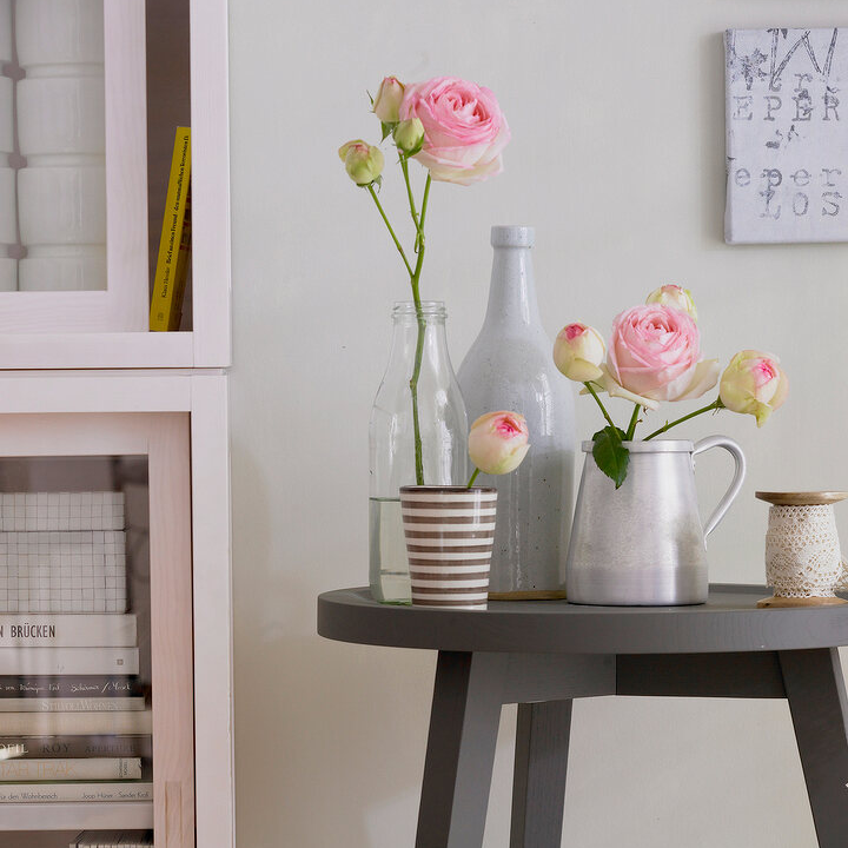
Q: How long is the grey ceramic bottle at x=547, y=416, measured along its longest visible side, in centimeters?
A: 25.6
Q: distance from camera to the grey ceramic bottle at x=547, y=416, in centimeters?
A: 142.9
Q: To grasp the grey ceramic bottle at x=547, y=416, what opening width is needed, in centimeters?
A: 7.0
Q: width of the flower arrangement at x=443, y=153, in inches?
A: 4.1
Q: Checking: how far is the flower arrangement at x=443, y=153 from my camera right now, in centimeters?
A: 136.7
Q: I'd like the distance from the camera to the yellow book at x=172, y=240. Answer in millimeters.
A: 1500
